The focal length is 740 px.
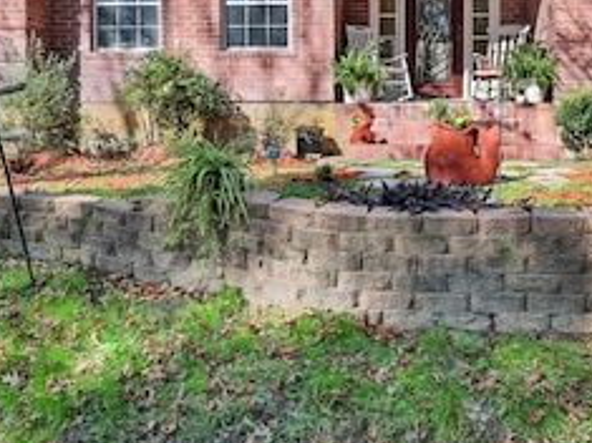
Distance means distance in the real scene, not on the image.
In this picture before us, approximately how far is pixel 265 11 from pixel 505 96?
12.0 ft

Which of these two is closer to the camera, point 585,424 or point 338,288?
point 585,424

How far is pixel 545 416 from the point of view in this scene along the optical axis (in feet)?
13.2

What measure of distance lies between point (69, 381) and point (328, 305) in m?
1.65

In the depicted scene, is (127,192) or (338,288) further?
(127,192)

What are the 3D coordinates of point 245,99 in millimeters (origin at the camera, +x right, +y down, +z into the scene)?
(-678, -1764, 10436)

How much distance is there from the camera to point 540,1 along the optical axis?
1058 centimetres

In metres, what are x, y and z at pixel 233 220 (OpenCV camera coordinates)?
(-0.42, -0.03, 5.28)

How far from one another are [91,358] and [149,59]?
5695 mm

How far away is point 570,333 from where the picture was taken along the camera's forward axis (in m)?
4.59

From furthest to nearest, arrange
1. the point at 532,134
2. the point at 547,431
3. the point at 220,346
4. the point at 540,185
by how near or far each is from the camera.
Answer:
the point at 532,134
the point at 540,185
the point at 220,346
the point at 547,431

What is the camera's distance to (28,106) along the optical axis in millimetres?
9446

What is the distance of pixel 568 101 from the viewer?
9207mm

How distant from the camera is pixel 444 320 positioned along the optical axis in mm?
4716

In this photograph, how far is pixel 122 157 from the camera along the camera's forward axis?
9.91 m

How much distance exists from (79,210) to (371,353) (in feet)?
9.07

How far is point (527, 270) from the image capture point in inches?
180

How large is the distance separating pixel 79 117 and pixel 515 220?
737 cm

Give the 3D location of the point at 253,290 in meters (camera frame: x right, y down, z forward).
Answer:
(-0.27, 0.46, 5.30)

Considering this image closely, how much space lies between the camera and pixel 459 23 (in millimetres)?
11726

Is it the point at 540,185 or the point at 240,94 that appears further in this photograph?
the point at 240,94

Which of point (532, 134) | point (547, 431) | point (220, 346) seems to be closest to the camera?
point (547, 431)

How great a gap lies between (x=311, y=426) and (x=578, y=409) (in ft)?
4.80
